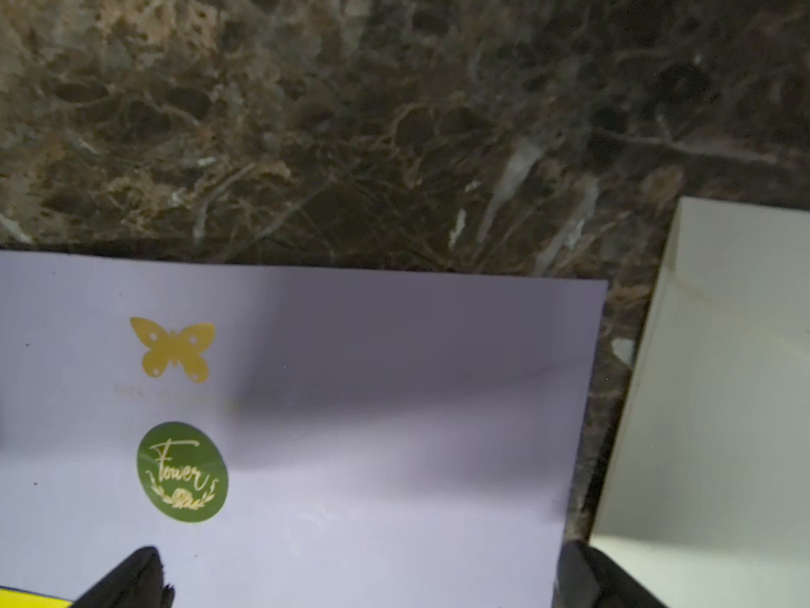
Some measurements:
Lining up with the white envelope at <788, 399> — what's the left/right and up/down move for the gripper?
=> 0.102 m right and 0.032 m up.
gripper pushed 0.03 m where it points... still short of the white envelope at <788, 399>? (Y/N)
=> N
